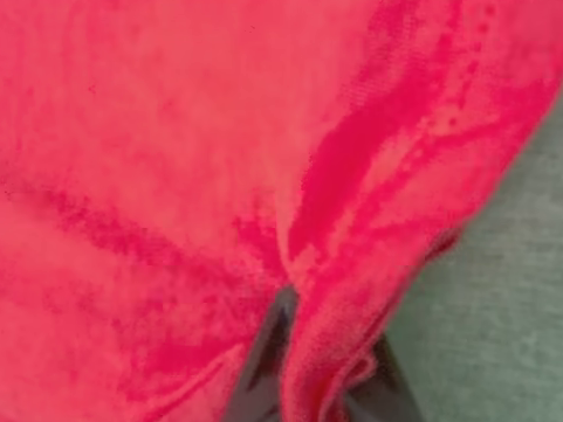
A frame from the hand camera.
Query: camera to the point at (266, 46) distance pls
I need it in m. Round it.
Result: That's 0.11 m.
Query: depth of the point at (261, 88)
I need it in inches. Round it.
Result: 4 in from the camera.
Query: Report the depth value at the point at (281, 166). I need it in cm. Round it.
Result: Estimated at 10 cm.
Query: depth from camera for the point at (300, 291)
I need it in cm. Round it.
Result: Roughly 10 cm from the viewpoint.
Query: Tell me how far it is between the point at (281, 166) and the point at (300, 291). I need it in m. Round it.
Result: The distance is about 0.02 m.
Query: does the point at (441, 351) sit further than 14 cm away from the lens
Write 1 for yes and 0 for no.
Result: 0
